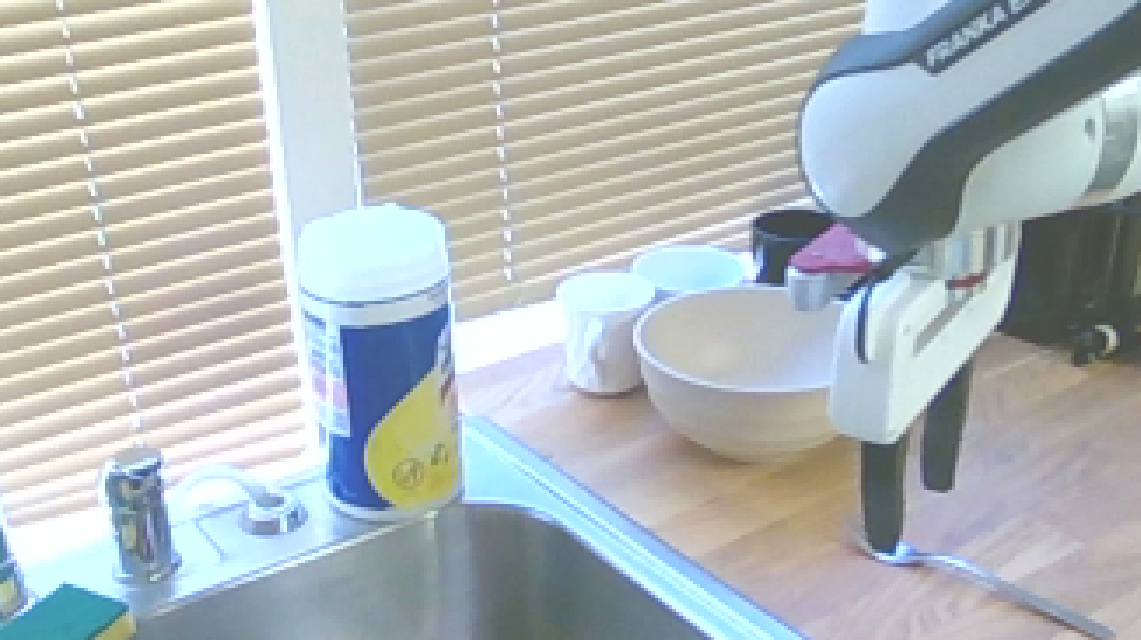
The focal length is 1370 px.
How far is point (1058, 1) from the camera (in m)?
0.504
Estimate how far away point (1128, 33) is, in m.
0.482
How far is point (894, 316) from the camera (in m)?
0.701
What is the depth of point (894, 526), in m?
0.786
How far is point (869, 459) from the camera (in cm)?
77.2
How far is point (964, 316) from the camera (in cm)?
78.6
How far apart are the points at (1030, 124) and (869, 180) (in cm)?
7.7
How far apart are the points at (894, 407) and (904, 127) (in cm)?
19.1
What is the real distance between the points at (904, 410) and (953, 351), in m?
0.074
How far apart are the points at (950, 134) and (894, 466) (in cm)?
26.3
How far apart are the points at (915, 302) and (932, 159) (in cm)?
16.0
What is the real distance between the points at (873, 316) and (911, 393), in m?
0.058
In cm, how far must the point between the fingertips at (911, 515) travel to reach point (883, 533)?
5.2
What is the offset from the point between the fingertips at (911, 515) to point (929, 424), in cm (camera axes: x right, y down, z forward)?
1.6, -5.4, 1.6
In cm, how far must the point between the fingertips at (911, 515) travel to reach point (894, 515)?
6.1
